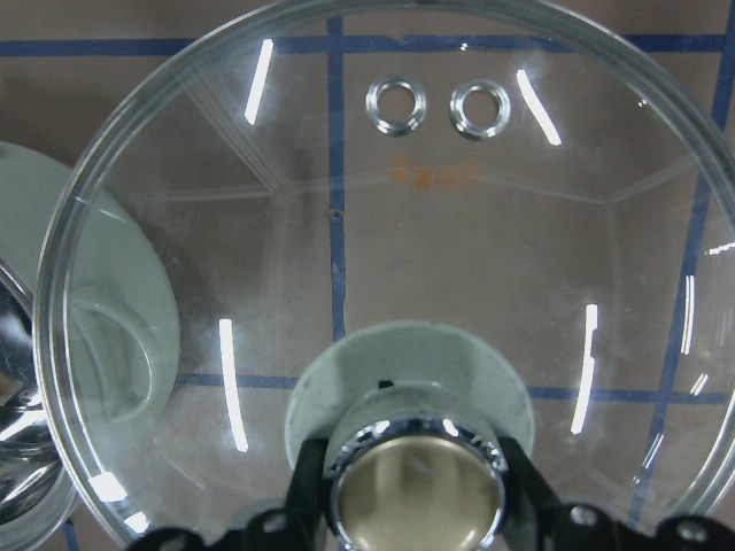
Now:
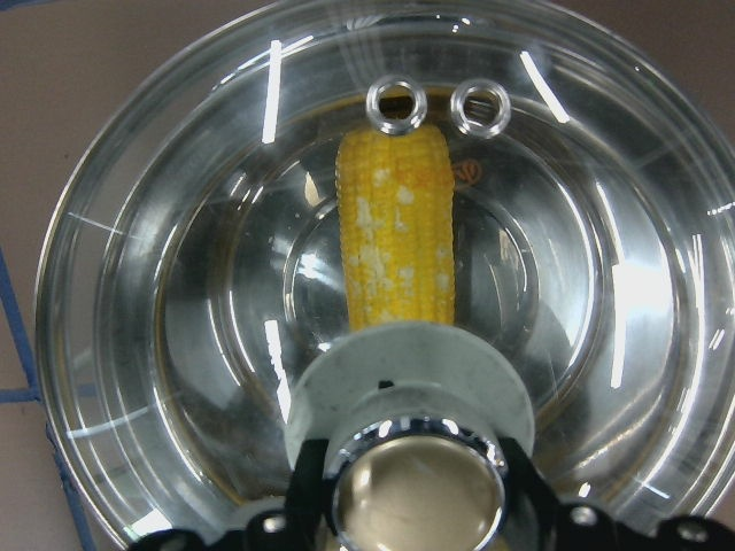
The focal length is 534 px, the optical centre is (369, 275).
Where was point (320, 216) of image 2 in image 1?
out of view
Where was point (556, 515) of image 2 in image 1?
on the gripper
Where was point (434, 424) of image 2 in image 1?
moved
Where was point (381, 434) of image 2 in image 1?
moved
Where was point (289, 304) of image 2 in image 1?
out of view
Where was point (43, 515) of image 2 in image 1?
out of view
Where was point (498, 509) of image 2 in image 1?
moved
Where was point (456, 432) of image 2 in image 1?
moved
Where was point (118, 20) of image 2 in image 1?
out of view
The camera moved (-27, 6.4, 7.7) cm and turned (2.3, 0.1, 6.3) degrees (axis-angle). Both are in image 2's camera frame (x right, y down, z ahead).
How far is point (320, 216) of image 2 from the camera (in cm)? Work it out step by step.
Match in image 1: out of view, so can't triangulate
Depth by eye ≈ 27.4 cm
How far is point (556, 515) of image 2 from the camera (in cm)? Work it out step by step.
Match in image 1: it moves with the camera, so can't triangulate
Depth by eye ≈ 11.2 cm
